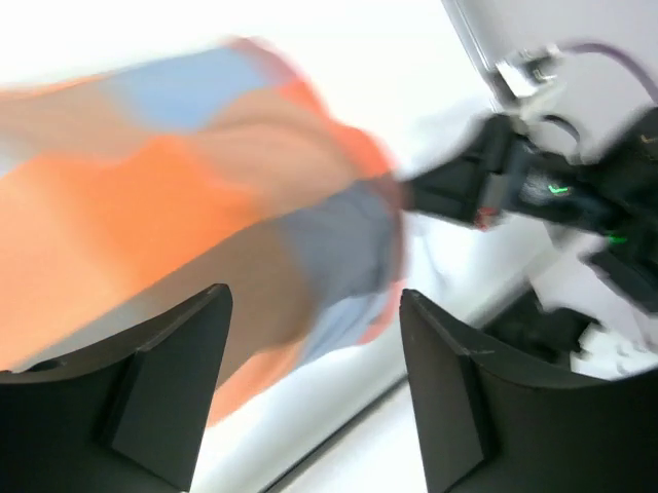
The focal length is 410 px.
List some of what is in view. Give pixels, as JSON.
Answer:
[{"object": "pillowcase", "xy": [185, 195]}]

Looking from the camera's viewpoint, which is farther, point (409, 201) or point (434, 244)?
point (434, 244)

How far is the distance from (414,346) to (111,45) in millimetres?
482

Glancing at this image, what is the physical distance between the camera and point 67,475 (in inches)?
2.48

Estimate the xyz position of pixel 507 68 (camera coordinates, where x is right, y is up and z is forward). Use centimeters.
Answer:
(15.4, 15.8, 34.7)

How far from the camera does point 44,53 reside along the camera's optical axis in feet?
1.352

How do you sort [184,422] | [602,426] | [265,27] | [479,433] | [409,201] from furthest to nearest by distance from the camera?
[265,27]
[409,201]
[184,422]
[479,433]
[602,426]

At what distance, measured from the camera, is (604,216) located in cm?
34.1

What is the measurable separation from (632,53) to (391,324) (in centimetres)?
49.4

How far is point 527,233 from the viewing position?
26.19 inches

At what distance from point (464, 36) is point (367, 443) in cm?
62.3

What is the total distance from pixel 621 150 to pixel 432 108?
34.6cm

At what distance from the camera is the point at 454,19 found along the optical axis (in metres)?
0.626

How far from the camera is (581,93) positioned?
62.3 cm

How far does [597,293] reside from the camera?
2.353 feet

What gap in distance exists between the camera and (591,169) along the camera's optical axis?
0.318m

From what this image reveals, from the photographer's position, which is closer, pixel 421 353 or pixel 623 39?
pixel 421 353

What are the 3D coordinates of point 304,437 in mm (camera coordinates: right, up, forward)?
(-30, -233, 502)
